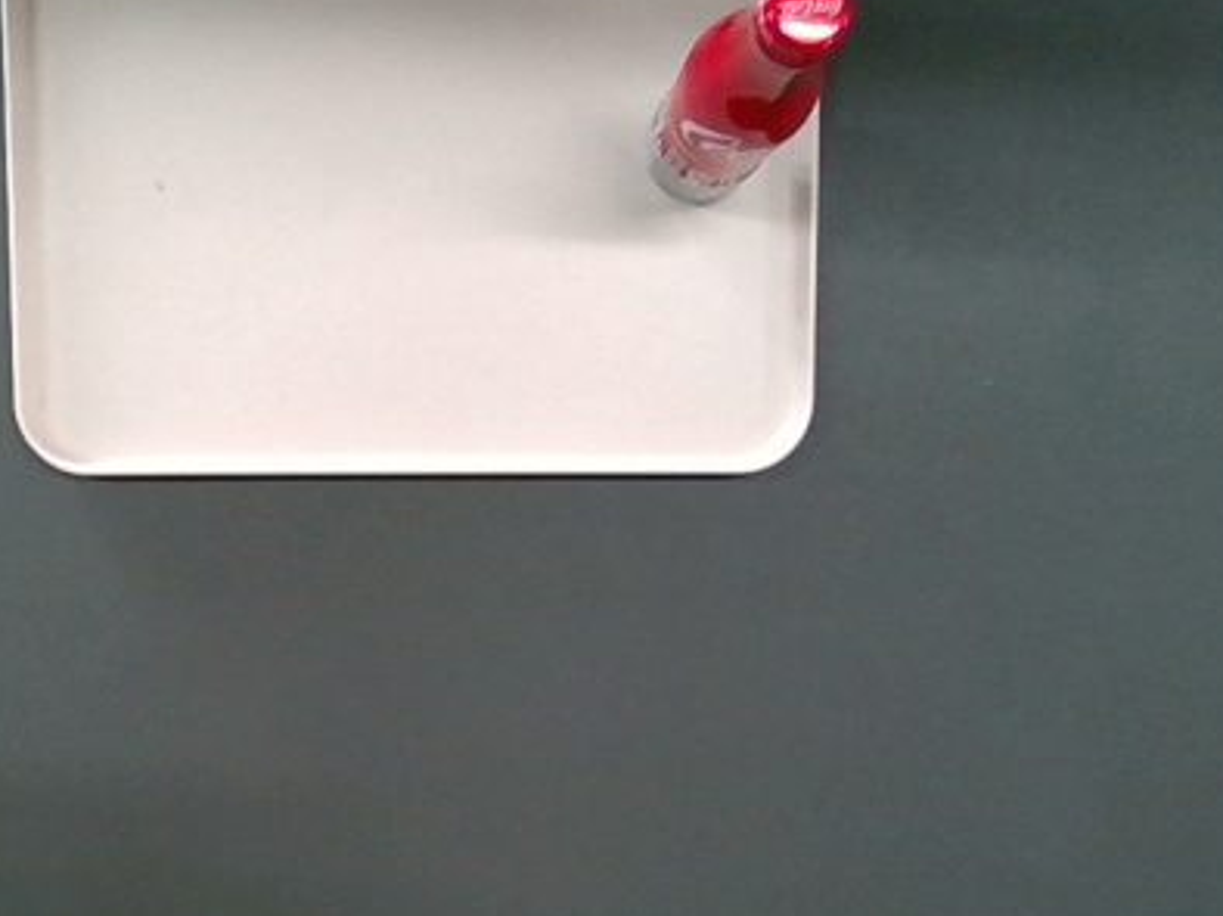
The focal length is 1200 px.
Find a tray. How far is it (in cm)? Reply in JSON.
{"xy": [342, 225], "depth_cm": 55.9}
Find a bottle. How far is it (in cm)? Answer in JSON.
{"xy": [743, 94], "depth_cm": 42.8}
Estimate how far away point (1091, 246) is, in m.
0.558
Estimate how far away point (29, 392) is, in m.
0.567
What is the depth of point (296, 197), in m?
0.558
